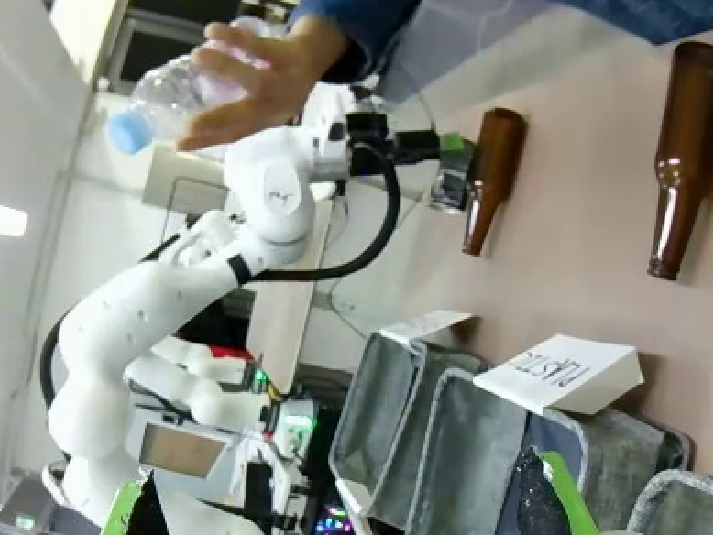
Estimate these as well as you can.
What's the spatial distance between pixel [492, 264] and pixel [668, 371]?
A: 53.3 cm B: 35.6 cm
B
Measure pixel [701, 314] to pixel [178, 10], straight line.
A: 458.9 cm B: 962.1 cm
A
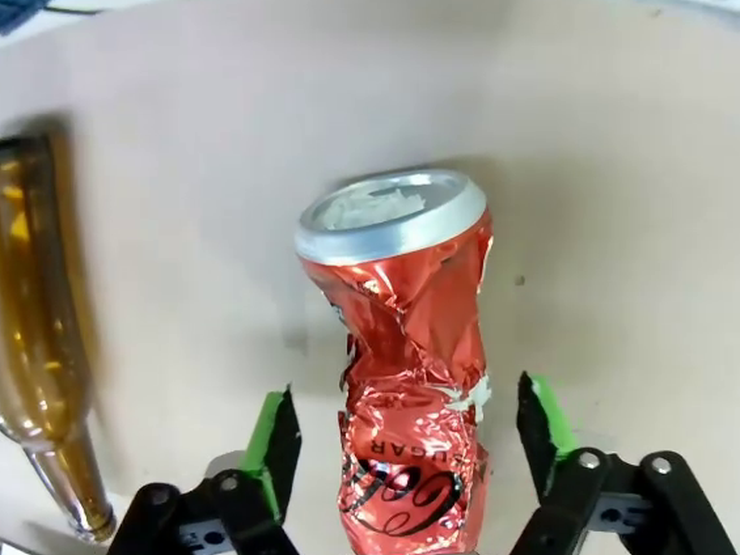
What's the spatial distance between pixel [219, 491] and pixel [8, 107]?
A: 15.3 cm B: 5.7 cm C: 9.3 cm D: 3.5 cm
A
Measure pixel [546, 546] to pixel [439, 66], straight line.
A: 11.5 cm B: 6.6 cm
A
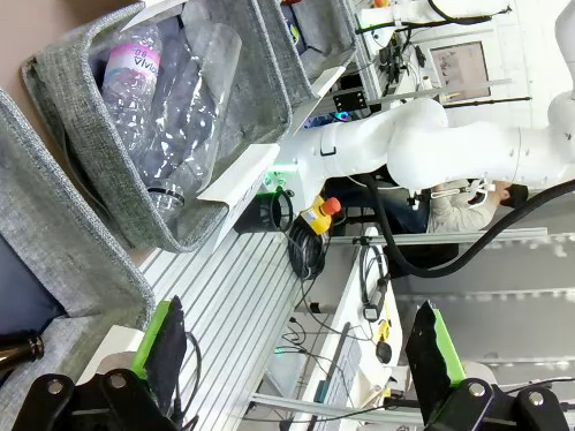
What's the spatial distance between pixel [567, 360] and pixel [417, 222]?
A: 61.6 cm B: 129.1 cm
B
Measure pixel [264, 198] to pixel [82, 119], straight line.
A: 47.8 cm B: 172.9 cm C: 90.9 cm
A
